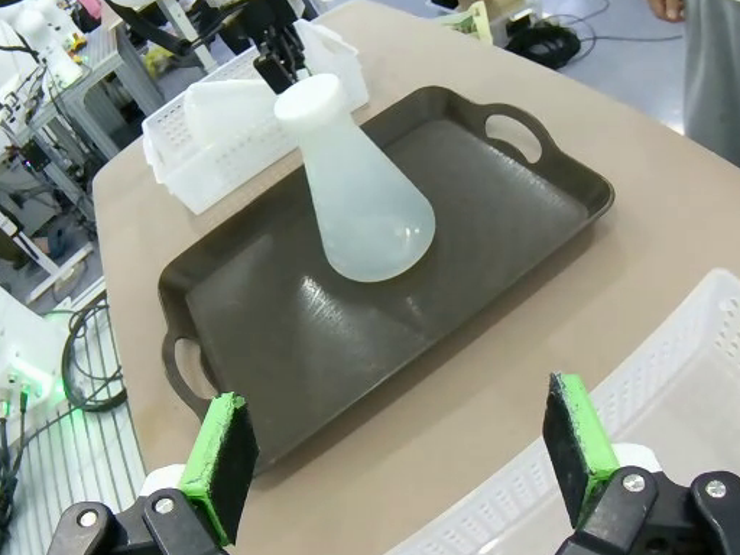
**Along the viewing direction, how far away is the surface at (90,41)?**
Roughly 2.395 metres.

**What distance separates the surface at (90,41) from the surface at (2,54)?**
Roughly 0.522 metres in a straight line.

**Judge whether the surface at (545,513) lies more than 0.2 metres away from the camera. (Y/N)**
Y

